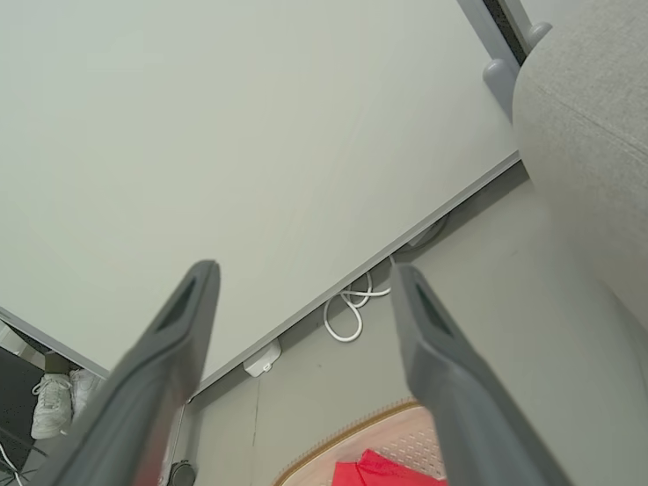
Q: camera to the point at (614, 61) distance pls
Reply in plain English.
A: The range from the camera to the point at (614, 61) is 12 inches.
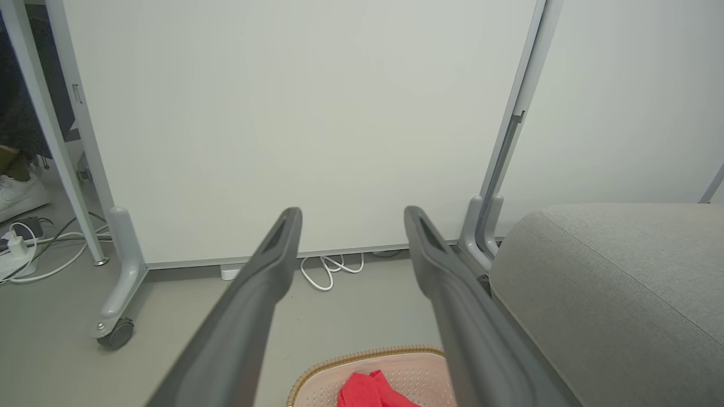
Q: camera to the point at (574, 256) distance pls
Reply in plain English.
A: The range from the camera to the point at (574, 256) is 19 inches.
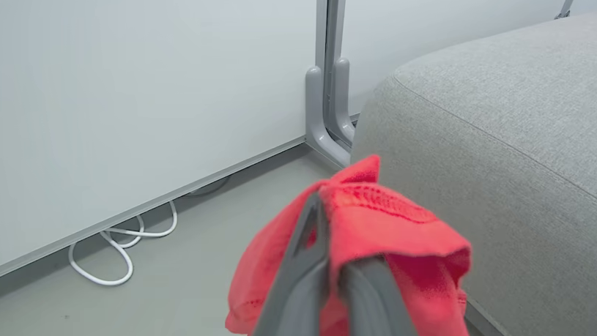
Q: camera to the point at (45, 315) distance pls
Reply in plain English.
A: The range from the camera to the point at (45, 315) is 24 inches.
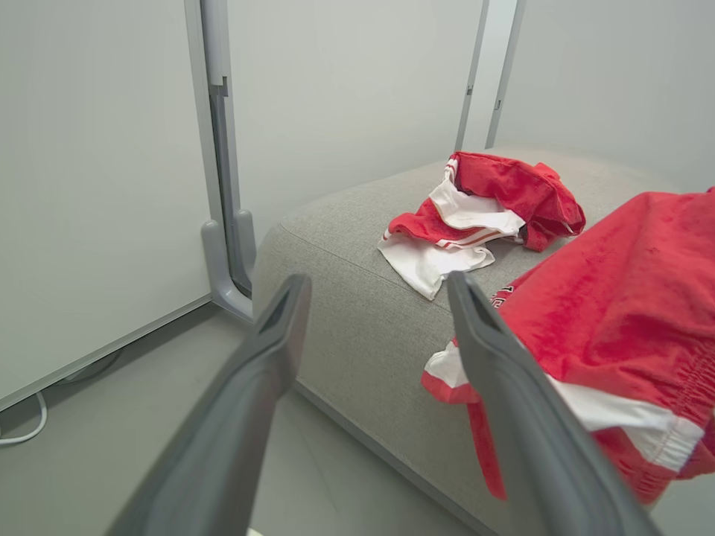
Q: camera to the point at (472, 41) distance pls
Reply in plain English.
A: The range from the camera to the point at (472, 41) is 50 inches.
